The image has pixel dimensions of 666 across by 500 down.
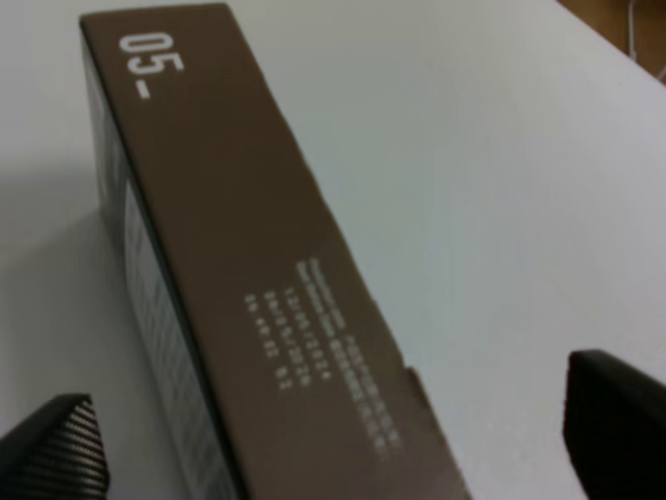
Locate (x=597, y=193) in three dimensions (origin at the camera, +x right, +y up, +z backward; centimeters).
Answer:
(10.6, 2.1, -25.3)

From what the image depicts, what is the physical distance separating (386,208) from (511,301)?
1.99 inches

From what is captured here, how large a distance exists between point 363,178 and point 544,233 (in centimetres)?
7.0

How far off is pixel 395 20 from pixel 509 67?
0.055 meters

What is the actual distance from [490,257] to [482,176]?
0.038m

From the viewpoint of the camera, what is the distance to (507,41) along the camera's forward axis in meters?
0.298

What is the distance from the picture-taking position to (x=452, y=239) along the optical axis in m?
0.214

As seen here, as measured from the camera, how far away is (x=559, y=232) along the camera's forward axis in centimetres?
23.3

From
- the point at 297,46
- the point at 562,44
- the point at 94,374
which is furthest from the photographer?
the point at 562,44

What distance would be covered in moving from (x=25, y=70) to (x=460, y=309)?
0.507 ft

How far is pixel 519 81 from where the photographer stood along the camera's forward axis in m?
0.282

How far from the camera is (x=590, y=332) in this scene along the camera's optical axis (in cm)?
20.9

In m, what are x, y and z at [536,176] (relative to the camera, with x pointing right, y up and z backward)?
(0.080, 0.027, -0.247)

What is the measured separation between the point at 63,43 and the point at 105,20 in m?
0.093

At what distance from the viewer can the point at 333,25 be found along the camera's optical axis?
265 millimetres

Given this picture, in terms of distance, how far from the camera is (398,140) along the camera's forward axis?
9.26 inches

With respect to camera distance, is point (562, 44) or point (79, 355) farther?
point (562, 44)

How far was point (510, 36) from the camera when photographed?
30.1 centimetres

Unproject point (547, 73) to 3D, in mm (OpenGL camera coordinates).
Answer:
(99, 79, -293)

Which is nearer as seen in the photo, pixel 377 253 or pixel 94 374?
pixel 94 374

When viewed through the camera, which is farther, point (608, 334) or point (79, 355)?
point (608, 334)

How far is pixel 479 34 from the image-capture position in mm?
294

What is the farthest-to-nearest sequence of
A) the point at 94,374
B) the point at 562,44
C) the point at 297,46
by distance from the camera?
the point at 562,44, the point at 297,46, the point at 94,374
